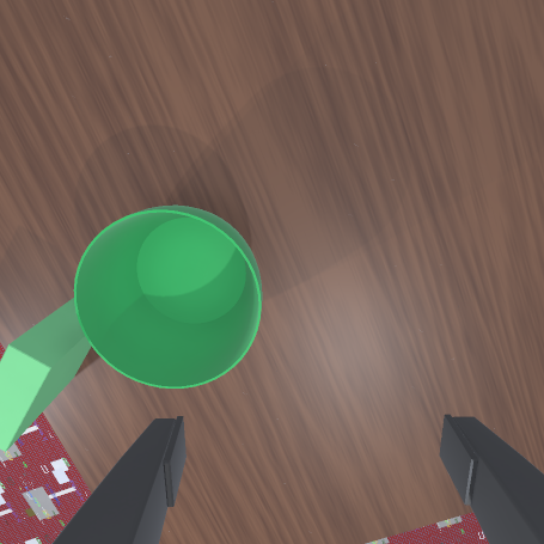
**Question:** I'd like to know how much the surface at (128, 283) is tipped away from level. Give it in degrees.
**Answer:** 69

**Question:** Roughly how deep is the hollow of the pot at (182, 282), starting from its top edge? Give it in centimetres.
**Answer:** 11.6

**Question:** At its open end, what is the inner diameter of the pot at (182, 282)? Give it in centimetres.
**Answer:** 17.0

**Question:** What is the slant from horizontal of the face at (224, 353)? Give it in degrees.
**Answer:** 84

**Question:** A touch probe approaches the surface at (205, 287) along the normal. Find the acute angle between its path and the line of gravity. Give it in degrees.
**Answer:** 0

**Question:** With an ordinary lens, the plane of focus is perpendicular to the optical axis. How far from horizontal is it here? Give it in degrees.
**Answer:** 15

